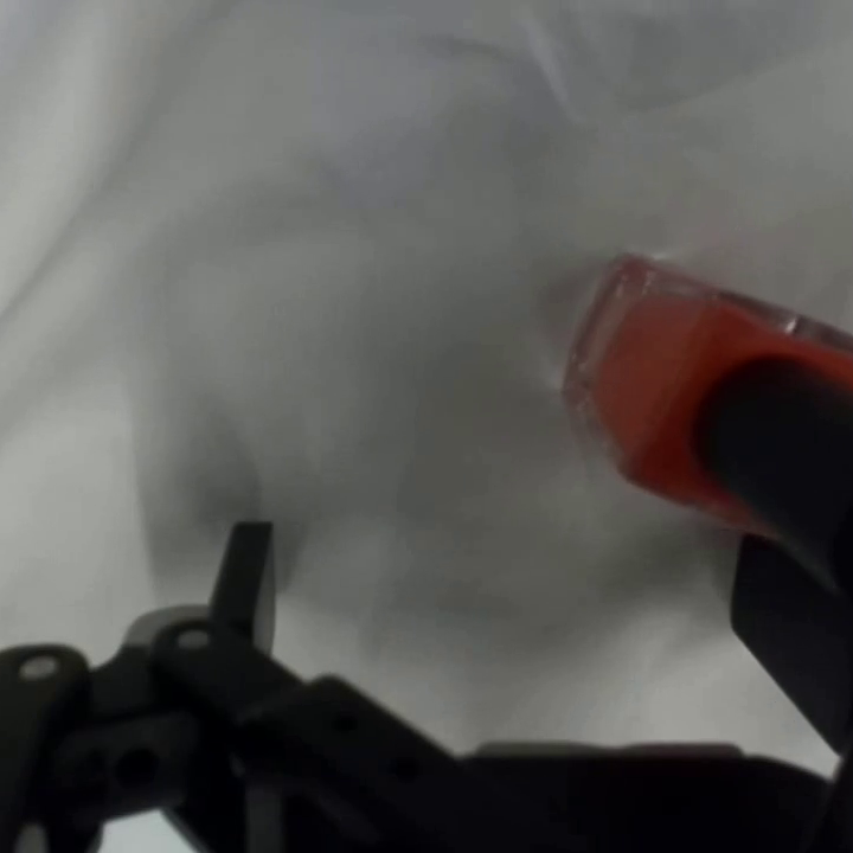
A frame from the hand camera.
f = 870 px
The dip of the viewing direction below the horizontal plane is 71 deg.
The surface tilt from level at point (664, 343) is 89 deg.
